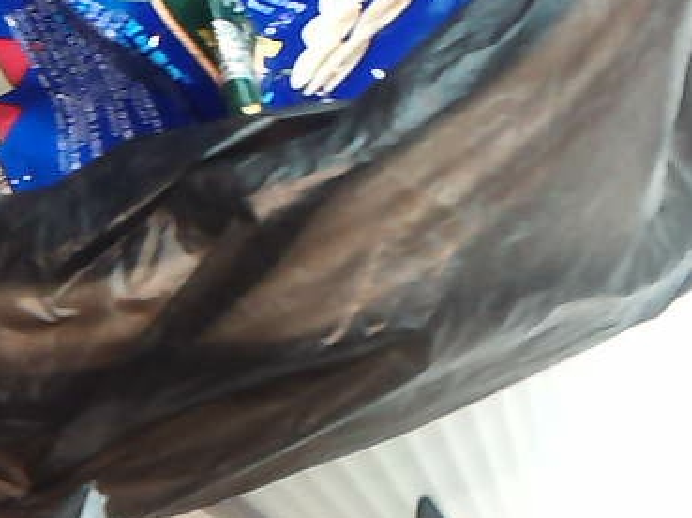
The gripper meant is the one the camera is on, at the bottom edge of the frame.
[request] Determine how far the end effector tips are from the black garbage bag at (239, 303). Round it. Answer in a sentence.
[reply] The distance from the fingertips to the black garbage bag is 4 cm.
